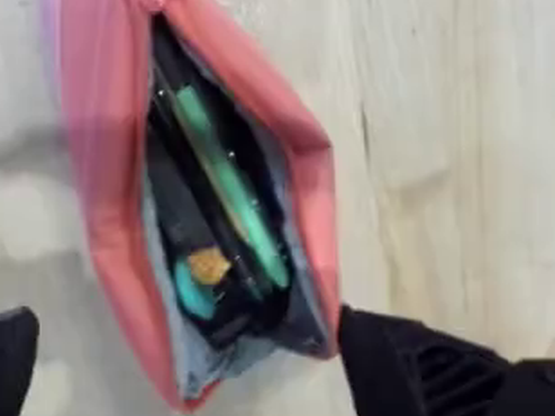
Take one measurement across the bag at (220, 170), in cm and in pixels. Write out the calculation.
Actual size: about 11.4 cm
Edges: (80, 198), (329, 150)
Size in pixels = sqrt((329 - 80)^2 + (198 - 150)^2) = 254 px
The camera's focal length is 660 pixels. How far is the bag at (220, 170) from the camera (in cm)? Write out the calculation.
Distance = focal length * actual size / size in pixels = 660 * 11.4 / 254 = 29.6 cm
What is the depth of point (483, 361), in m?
0.148
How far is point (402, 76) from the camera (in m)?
0.361
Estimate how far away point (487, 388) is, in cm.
14.3
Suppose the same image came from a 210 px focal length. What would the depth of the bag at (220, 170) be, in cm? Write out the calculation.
Distance = focal length * actual size / size in pixels = 210 * 11.4 / 254 = 9.4 cm
